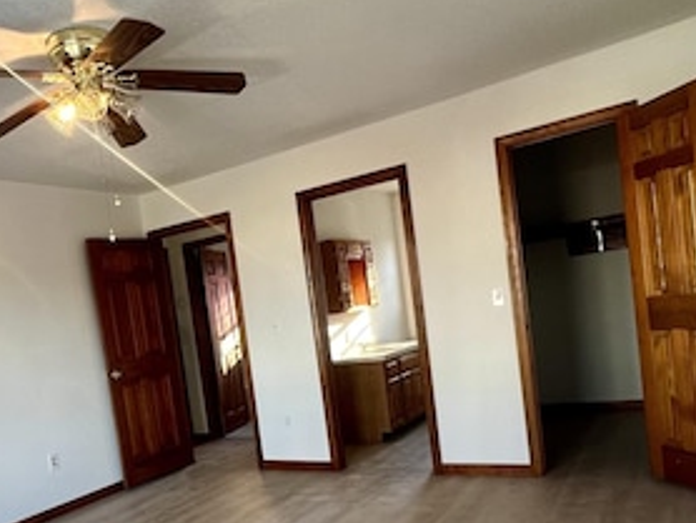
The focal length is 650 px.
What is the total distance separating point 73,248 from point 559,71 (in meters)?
3.49

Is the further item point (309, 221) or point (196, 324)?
point (196, 324)

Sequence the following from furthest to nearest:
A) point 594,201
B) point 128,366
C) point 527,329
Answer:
point 594,201, point 128,366, point 527,329

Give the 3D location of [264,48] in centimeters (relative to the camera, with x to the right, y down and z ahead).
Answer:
(-42, -94, 313)

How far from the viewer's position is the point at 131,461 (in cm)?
489

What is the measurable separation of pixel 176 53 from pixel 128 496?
329 cm

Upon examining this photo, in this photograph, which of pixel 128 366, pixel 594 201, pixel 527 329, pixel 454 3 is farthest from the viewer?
pixel 594 201

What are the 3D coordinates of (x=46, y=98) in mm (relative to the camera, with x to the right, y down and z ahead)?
(-1229, -647, 2584)

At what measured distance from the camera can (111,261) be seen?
16.8 feet

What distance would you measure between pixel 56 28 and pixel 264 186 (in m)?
2.65

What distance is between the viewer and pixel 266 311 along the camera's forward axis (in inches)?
200

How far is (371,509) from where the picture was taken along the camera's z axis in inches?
151

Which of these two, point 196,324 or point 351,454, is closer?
point 351,454

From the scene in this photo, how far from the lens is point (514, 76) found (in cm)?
432

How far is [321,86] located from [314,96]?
0.15m

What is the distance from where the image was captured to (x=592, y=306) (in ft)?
21.0

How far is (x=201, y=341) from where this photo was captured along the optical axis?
6.91 m

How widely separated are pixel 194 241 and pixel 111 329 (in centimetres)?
205

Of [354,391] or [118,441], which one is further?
[354,391]

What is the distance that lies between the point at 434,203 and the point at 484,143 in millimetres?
452

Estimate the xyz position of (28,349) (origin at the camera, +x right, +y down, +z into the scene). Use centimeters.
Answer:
(-230, 62, 432)

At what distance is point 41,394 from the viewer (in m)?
4.34

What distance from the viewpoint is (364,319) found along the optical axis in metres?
6.93
